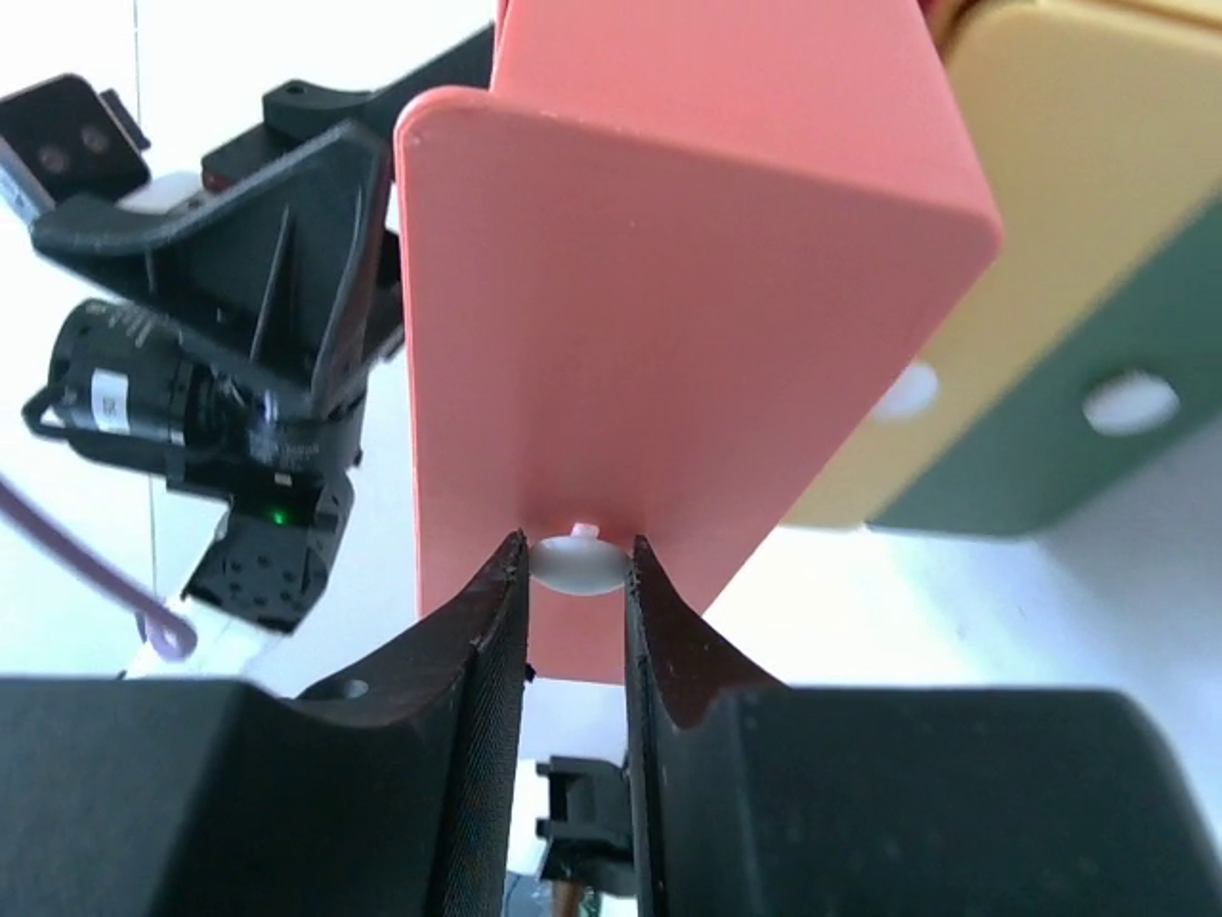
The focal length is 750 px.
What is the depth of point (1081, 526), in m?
0.273
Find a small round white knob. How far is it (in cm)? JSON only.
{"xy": [577, 560], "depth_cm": 13.8}
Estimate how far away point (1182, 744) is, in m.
0.226
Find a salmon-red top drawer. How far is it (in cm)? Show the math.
Pixel: (688, 325)
Edges: (405, 306), (953, 306)
Size in the image = 953 - 405 = 548 px
Real size: about 7.2 cm
Distance = focal length * real size / size in the image = 750 * 7.2 / 548 = 9.9 cm
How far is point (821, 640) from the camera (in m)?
0.470
